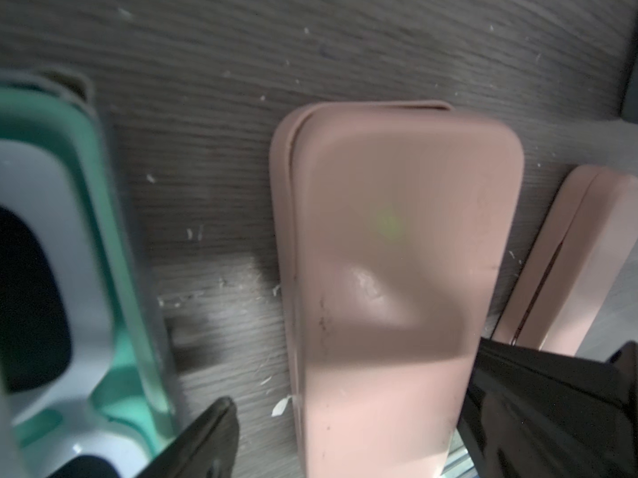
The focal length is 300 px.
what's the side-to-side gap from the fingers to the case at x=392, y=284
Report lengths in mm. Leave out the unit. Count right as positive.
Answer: +10
